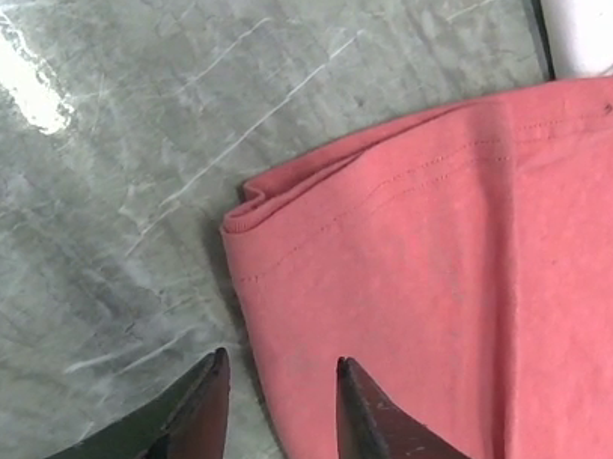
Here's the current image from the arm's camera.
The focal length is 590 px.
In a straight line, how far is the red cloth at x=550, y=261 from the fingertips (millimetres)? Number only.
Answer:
176
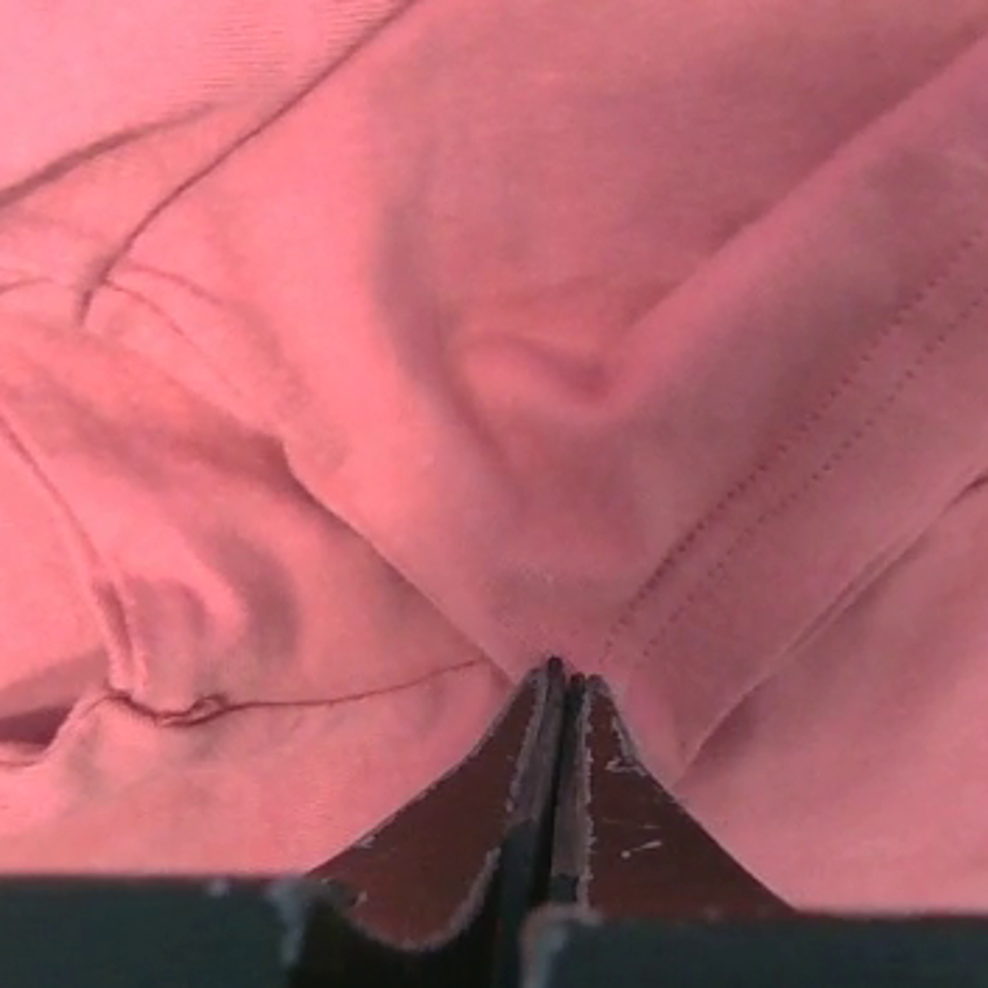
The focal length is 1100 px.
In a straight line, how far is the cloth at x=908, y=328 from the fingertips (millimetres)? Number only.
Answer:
68
